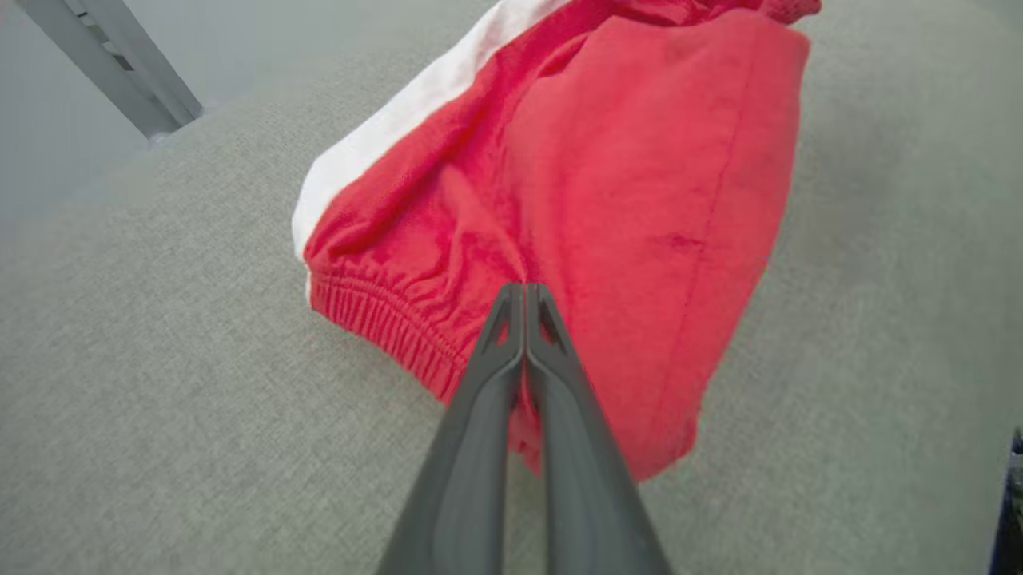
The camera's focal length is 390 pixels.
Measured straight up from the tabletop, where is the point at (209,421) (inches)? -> 0.0 in
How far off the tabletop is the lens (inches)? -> 5.6 in
